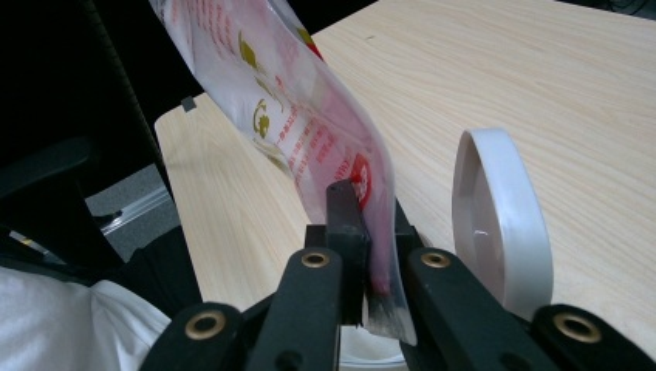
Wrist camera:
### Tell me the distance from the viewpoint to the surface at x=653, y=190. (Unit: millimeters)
268 mm.

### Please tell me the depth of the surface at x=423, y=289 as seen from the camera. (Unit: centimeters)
6.2 cm.

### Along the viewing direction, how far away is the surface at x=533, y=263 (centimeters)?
8.9 cm.

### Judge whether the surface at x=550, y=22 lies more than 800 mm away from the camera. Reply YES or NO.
NO.

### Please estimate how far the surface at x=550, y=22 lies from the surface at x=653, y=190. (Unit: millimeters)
293 mm.

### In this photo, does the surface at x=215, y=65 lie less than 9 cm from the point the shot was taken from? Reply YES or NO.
NO.

